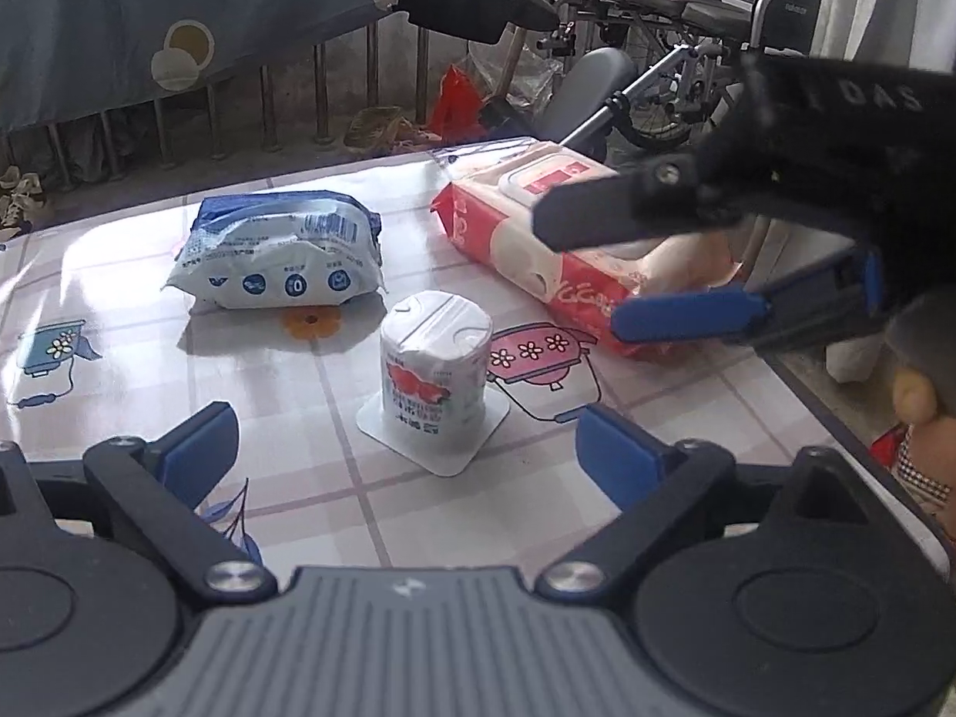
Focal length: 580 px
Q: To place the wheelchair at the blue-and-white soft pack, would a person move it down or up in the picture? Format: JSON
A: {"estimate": "down"}
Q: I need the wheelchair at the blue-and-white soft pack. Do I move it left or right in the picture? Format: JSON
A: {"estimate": "left"}
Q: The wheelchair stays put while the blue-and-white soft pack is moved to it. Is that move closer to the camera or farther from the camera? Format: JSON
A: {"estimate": "farther"}
